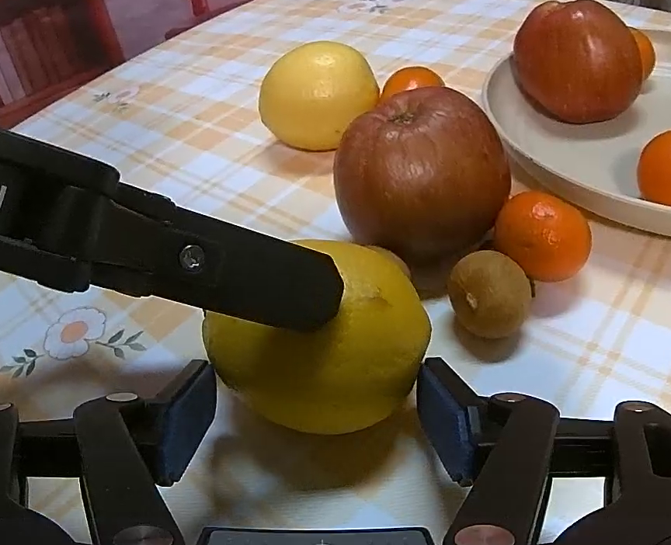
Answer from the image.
Point (565, 151) has a depth from the camera of 25.7 cm.
Along the camera's viewing axis, point (112, 95) is 43.5 cm out.
In camera coordinates, point (511, 494) has a depth of 7.0 cm.
